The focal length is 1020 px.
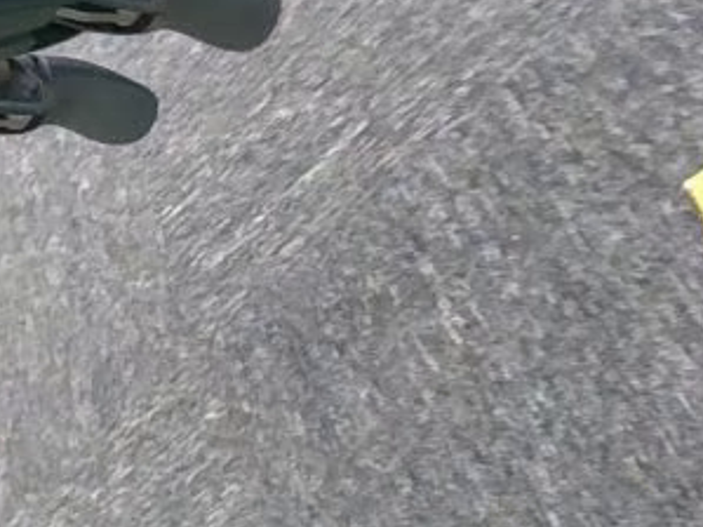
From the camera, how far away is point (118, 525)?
823 millimetres

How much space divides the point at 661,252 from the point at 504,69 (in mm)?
178

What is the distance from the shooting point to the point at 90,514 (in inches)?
33.30

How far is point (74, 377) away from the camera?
0.90 meters

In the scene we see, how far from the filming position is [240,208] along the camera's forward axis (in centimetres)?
83.5

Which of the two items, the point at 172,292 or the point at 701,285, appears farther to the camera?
the point at 172,292

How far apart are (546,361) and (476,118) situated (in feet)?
0.60

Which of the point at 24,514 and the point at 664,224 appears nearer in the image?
the point at 664,224

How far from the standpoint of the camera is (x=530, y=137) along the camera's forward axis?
69.8cm

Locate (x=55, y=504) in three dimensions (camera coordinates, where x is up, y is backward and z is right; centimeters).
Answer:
(-21.0, -87.0, -25.9)

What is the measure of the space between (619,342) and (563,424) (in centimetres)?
6.0

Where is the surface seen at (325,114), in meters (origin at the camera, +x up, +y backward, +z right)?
(0.119, -0.807, -0.022)

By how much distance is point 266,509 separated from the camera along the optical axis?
0.74m

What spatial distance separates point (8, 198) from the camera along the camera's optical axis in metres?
1.02

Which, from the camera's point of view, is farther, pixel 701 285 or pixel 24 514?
pixel 24 514

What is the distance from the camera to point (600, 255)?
649 millimetres

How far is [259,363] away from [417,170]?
0.19 meters

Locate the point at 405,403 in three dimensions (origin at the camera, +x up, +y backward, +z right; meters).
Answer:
(-0.094, -0.702, 0.035)

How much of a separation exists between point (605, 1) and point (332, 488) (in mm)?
380

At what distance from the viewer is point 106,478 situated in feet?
2.77

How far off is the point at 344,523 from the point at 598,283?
9.30 inches
